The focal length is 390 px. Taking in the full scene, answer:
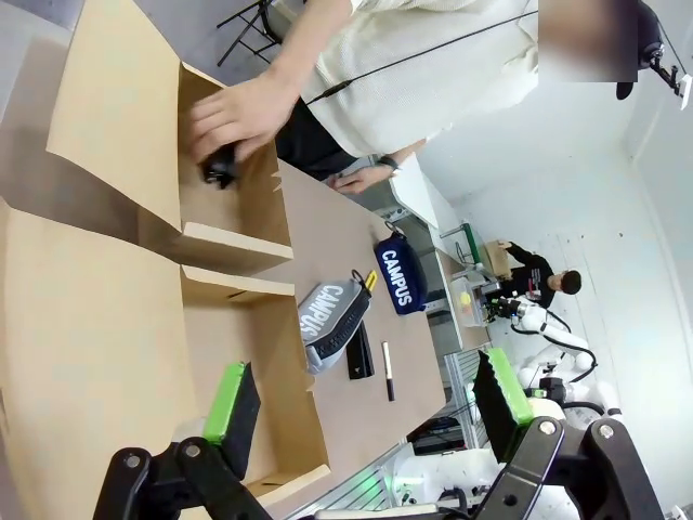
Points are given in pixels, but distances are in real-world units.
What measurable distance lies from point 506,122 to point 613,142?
4.087ft

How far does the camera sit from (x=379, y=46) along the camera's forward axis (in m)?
0.68

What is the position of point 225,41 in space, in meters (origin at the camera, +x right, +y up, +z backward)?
(-0.703, 1.301, -1.951)

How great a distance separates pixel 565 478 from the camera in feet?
0.28

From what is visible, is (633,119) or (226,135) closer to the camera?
(226,135)

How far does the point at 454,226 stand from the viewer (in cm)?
238.0

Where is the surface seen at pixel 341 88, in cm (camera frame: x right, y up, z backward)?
(-1.1, 36.7, -75.6)

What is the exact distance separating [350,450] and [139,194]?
551mm

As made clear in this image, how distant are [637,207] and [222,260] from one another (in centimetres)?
354.8

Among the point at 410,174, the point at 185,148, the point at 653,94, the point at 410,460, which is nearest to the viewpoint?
the point at 185,148

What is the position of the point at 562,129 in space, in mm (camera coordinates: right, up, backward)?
(1695, 1072, -2640)

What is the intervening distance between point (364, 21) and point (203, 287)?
59.6cm

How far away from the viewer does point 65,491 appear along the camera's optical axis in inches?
5.86

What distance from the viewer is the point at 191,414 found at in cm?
29.4

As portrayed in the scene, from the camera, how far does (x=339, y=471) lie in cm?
59.4

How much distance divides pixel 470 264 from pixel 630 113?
202.4 centimetres

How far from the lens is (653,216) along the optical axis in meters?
2.65

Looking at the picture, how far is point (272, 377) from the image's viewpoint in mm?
500

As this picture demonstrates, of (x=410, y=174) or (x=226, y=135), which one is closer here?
(x=226, y=135)

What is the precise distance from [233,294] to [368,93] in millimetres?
522

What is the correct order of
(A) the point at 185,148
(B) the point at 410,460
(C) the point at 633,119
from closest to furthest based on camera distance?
(A) the point at 185,148 → (B) the point at 410,460 → (C) the point at 633,119

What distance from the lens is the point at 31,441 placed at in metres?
0.14

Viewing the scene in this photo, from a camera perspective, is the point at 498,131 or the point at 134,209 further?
the point at 498,131
